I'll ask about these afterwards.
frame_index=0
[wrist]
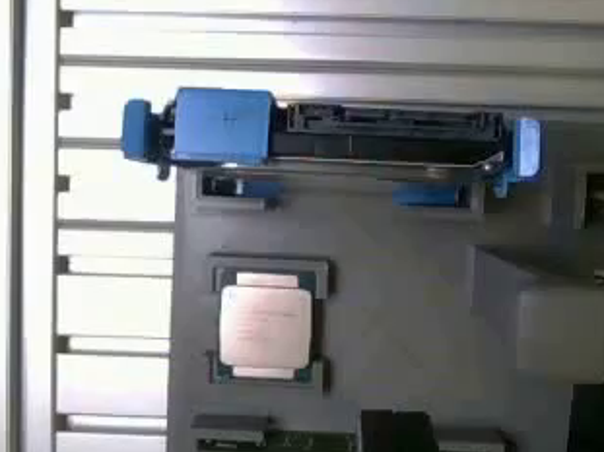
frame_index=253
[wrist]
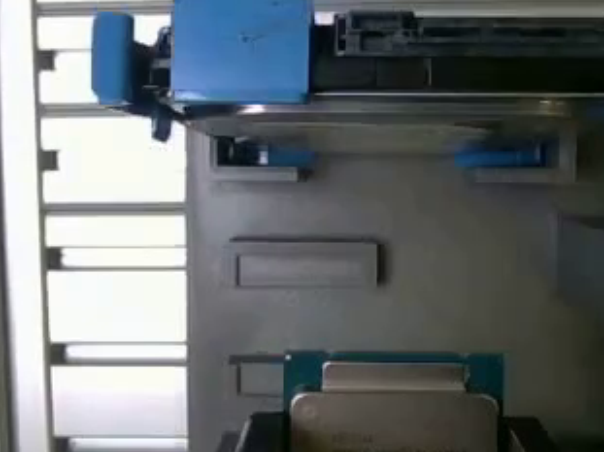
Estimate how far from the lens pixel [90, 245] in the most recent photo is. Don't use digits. Thirty-one centimetres
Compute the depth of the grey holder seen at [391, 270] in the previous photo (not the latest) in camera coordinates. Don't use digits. Thirty-six centimetres
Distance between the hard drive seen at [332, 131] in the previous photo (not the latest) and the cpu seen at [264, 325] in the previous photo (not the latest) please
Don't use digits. Sixteen centimetres
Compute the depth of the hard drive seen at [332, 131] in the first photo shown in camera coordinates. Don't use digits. Twenty-two centimetres
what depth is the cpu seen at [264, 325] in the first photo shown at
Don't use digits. Thirty-six centimetres
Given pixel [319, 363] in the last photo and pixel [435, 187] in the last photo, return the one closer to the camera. Pixel [319, 363] in the last photo
